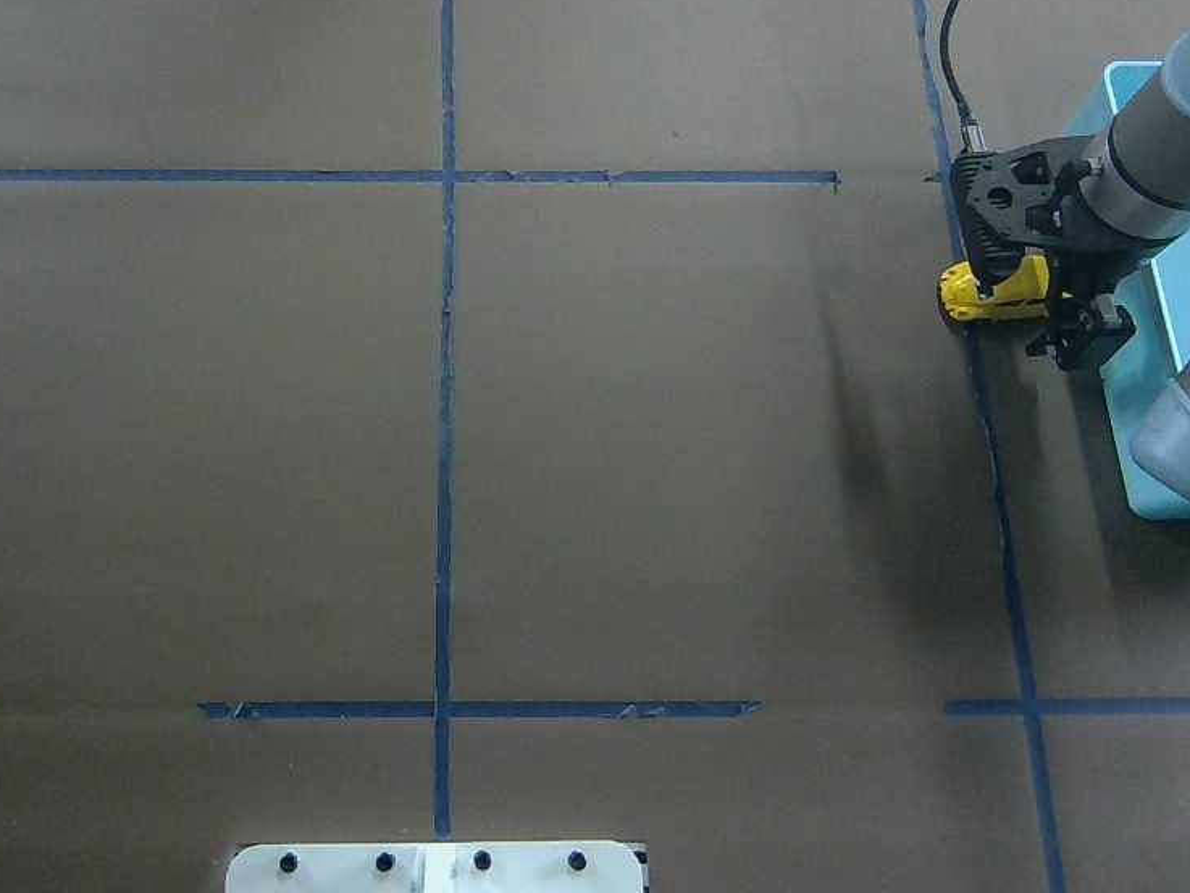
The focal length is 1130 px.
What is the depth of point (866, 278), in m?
0.870
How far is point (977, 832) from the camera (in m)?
0.732
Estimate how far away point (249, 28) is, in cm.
94.4
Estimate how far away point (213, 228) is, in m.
0.884
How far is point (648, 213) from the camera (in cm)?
88.8
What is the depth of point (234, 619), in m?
0.777
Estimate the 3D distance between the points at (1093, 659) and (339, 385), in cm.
55.8
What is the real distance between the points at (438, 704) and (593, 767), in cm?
11.0
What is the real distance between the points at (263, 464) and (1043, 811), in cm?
57.1
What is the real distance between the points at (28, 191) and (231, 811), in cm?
48.9
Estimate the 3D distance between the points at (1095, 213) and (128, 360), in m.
0.655
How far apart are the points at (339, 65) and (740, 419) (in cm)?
43.0
